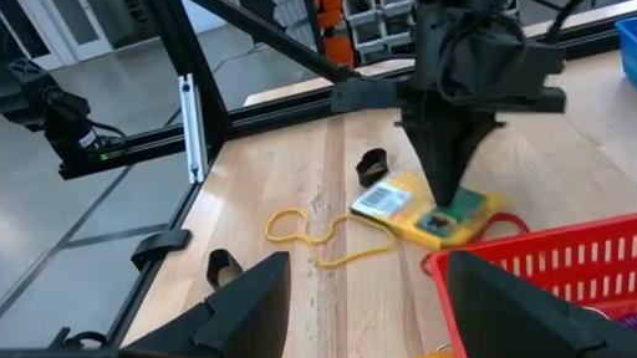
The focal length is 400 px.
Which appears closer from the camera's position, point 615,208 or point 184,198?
point 615,208

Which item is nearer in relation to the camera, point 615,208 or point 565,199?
point 615,208

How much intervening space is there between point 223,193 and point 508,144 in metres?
0.320

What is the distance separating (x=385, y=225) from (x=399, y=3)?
189.2 cm

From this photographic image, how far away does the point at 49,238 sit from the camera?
7.673ft

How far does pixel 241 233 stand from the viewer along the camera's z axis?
15.82 inches

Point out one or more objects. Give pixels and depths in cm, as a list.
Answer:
- packet (452,215): 33.3 cm
- white label (380,201): 37.6 cm

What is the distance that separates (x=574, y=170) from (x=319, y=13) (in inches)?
98.82

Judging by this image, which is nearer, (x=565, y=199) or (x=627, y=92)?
(x=565, y=199)

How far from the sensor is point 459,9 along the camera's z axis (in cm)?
28.6

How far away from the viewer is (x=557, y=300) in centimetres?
7.3

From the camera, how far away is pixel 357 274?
31.2cm

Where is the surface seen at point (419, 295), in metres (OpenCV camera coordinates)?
(0.071, 0.082, 0.278)

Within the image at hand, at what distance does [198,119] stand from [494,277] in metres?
0.517

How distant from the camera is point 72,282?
1.887m

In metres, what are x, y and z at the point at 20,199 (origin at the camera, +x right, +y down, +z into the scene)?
(-2.189, 0.154, 2.987)

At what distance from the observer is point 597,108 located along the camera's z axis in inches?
16.25

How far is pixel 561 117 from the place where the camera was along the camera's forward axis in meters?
0.419
